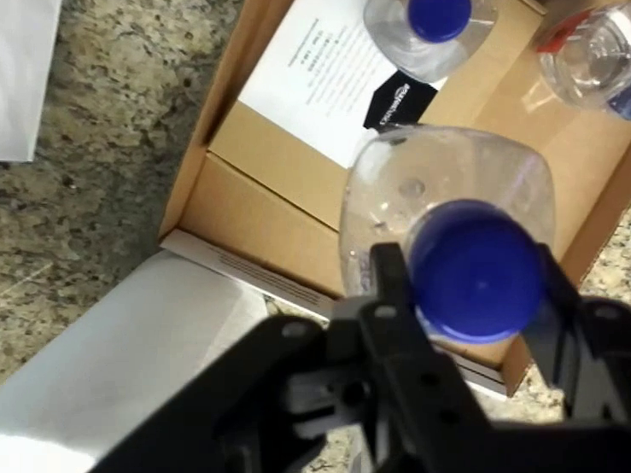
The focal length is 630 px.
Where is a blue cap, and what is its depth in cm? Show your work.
Pixel: (440, 2)
Endpoints: (407, 9), (471, 9)
Size in the image = 471 - 407 = 64 px
True size ≈ 3.0 cm
Distance = focal length × true size / size in the image = 630 × 3.0 / 64 = 29.5 cm
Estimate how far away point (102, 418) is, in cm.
30.3
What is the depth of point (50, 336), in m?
0.583
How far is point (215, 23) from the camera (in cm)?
50.2
